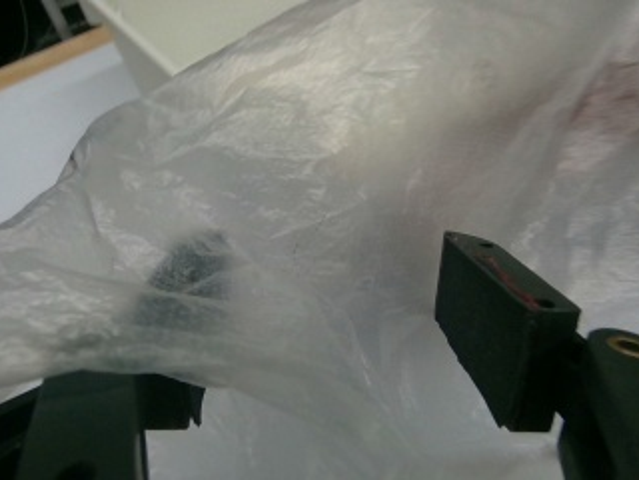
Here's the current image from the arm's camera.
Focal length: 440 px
The surface at column 608, row 305 closer than 0.1 meters to the lens? Answer yes or no.
Answer:
No
The surface at column 44, row 53 is less than 0.2 meters from camera, true? Answer yes or no.
Answer:
No
Tell me: the surface at column 432, row 451 or the surface at column 138, row 47, which is nearer the camera?
Answer:
The surface at column 432, row 451
From the camera, how far is the surface at column 46, row 133 in meters?
Answer:
Approx. 0.283 meters
Is it the case that the surface at column 562, row 401 is closer to the camera than the surface at column 632, row 295? Answer yes or no.
Answer:
Yes
How far apart are the surface at column 138, row 47 and the surface at column 608, row 305 in real space, point to point in meters?
Answer:
Approx. 0.244 meters
